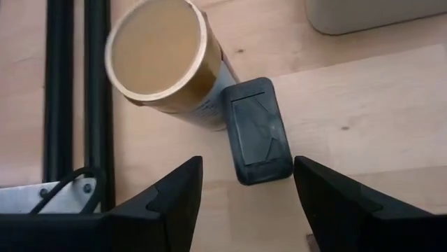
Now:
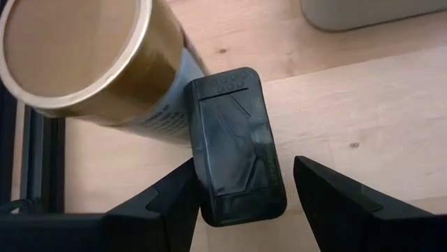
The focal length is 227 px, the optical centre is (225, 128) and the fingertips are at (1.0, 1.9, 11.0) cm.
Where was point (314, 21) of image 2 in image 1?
[317, 27]
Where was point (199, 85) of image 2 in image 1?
[231, 91]
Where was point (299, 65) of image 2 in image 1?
[303, 63]
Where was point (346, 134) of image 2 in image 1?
[338, 120]
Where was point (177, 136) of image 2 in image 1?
[209, 122]
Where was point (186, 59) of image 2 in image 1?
[223, 68]
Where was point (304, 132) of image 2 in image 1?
[305, 118]
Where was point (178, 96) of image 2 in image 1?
[215, 93]
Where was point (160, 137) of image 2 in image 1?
[197, 122]
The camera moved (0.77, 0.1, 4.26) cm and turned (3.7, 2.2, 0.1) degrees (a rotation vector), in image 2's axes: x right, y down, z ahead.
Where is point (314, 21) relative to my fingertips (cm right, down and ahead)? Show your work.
Match in image 1: (317, 27)
Lens distortion: small
Without the rotation = (317, 27) rotated by (-3.7, -2.2, -0.1) degrees = (305, 45)
Shift in y = 45 - 21 = 24 px
Pixels from centre = 45 - 128 = -83 px
Depth = (focal length * move down - pixels from centre * move ahead) / shift = (227 * 0.1 - (-83) * 4.26) / 24 = (22.7 - (-353.58)) / 24 = 376.28 / 24 = 15.7 cm
Right of the camera = (x - centre x) * depth / focal length = (314 - 225) * 15.7 / 227 = 6.2 cm
Down from the camera = (y - centre y) * depth / focal length = (21 - 128) * 15.7 / 227 = -7.4 cm
From the fingertips = (right, down, depth) - fingertips = (6.2, -7.4, 15.7) - (1.0, 1.9, 11.0) = (5.2, -9.3, 4.7) cm
Is that point where the fingertips would close? no
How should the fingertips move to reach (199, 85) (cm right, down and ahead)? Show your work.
Match in image 1: (231, 91)
Lens distortion: small
Without the rotation = (231, 91) rotated by (-3.7, -2.2, -0.1) degrees = (222, 106)
Shift in x = 222 - 199 = 23 px
Pixels from centre = 222 - 225 = -3 px
Depth = (focal length * move right - pixels from centre * move ahead) / shift = (227 * 0.77 - (-3) * 4.26) / 23 = (174.79 - (-12.78)) / 23 = 187.57 / 23 = 8.2 cm
Right of the camera = (x - centre x) * depth / focal length = (199 - 225) * 8.2 / 227 = -0.9 cm
Down from the camera = (y - centre y) * depth / focal length = (85 - 128) * 8.2 / 227 = -1.6 cm
From the fingertips = (right, down, depth) - fingertips = (-0.9, -1.6, 8.2) - (1.0, 1.9, 11.0) = (-1.9, -3.5, -2.8) cm
Is that point where the fingertips would close? no
